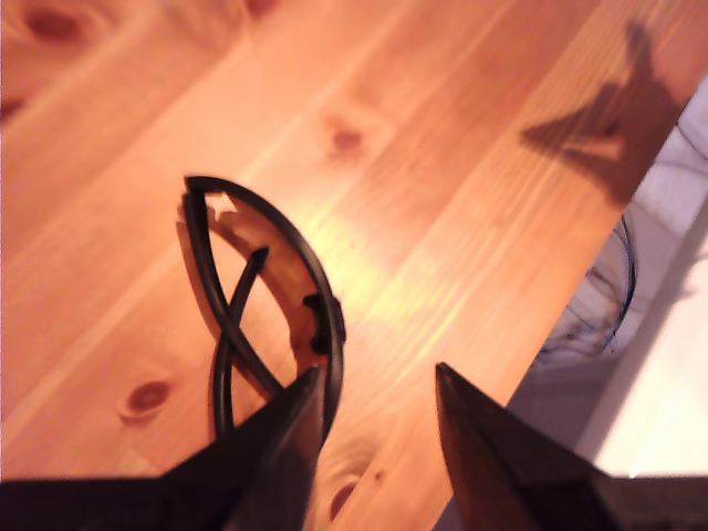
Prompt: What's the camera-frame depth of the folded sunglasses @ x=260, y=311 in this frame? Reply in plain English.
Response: I'd estimate 24.2cm.

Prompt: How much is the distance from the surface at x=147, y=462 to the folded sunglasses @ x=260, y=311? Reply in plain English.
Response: Around 8.1cm, point to point.

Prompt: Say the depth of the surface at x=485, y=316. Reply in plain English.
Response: I'd say 26.7cm.

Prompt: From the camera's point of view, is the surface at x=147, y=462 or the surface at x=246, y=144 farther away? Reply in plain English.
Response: I'd go with the surface at x=246, y=144.

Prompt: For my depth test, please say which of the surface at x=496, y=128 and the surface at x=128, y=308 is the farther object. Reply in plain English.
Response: Looks like the surface at x=496, y=128.

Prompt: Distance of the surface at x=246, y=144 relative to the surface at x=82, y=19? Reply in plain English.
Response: Around 10.3cm.

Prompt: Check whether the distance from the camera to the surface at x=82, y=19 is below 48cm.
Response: yes

